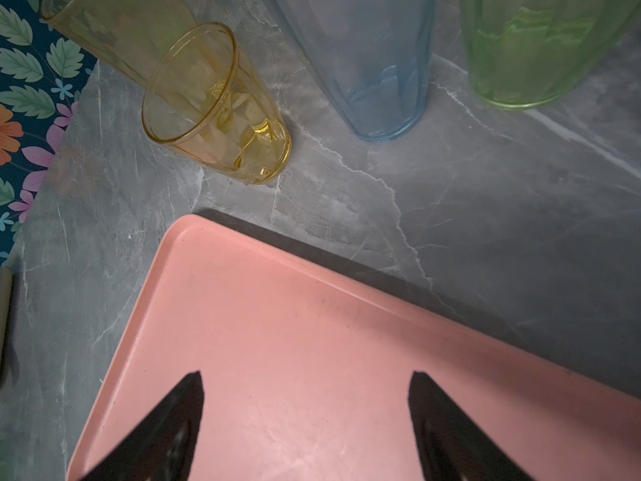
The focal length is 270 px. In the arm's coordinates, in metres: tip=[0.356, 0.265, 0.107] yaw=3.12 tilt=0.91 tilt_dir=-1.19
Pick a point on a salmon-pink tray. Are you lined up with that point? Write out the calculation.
Salmon-pink tray: pixel (305, 348)
Where the gripper would land, going straight down: (364, 363)
Error right in the picture ≈ -0.041 m
Error up in the picture ≈ 0.008 m
Picture right, in the arm's axes = (cos(yaw), sin(yaw)) = (cos(3.12), sin(3.12)) = (-1.000, 0.022)
Picture up, in the arm's axes = (-sin(yaw), cos(yaw)) = (-0.022, -1.000)
Move = error right × picture right + error up × picture up = -0.041 × (-1.000, 0.022) + 0.008 × (-0.022, -1.000) = (0.041, -0.009) m
Target = tip + move = (0.356, 0.265) + (0.041, -0.009) = (0.397, 0.256) m
Distance to move = √(0.041² + (-0.009)²) = 0.042 m
Lined up (within 0.02 m)? 0.042 ≥ 0.02, so no
